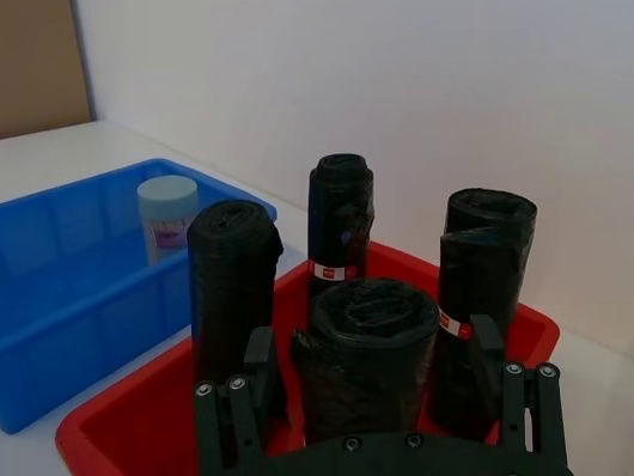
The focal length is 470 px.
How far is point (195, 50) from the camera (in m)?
0.591
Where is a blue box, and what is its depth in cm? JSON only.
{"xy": [56, 281], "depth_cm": 41.0}
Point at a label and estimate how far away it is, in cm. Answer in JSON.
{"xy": [457, 329], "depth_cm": 26.5}
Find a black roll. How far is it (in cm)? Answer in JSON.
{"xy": [361, 355], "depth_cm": 15.3}
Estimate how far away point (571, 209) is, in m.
0.373
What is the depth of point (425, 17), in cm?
39.6
